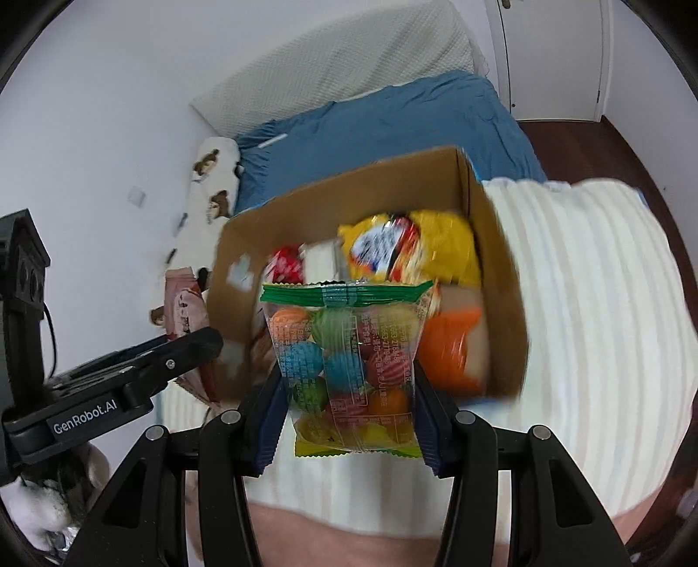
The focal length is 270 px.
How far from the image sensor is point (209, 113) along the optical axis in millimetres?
1231

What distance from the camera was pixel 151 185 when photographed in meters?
1.015

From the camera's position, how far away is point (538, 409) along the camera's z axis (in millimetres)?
226

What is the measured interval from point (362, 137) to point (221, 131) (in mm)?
1068

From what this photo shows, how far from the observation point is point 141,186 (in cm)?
95.2

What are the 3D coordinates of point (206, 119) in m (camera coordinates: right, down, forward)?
(-0.935, -1.191, 1.295)

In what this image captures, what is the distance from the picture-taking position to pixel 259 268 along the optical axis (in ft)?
1.468

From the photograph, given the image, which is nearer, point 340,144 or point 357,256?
point 357,256

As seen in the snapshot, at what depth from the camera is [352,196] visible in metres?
0.329

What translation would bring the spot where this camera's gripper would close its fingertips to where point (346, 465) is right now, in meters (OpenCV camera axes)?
(-0.002, 0.187, 0.177)

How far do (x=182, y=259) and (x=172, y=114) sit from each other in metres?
0.997

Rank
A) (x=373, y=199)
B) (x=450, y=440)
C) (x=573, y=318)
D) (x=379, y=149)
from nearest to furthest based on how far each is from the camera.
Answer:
(x=450, y=440) < (x=573, y=318) < (x=373, y=199) < (x=379, y=149)

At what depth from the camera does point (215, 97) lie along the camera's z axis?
1.111 metres

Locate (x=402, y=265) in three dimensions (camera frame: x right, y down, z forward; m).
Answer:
(0.066, -0.039, 0.312)

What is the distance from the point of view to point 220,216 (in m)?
1.206

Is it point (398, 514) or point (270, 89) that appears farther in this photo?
point (270, 89)

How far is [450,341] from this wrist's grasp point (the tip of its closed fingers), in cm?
16.6

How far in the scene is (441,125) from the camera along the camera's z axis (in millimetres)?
888

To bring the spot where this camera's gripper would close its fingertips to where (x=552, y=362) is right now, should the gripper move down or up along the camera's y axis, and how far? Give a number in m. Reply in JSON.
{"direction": "down", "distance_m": 0.037}

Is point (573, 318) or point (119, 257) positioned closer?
point (573, 318)

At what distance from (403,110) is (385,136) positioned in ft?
0.648

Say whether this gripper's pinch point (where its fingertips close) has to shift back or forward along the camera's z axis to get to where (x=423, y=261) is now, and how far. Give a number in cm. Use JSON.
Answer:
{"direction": "forward", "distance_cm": 16.8}

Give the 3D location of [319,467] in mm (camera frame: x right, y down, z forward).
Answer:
(-38, 238, 319)

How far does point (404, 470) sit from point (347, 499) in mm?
96

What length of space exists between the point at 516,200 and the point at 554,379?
24.7cm

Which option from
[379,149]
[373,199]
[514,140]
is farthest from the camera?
[379,149]

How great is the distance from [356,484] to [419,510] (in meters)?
0.093
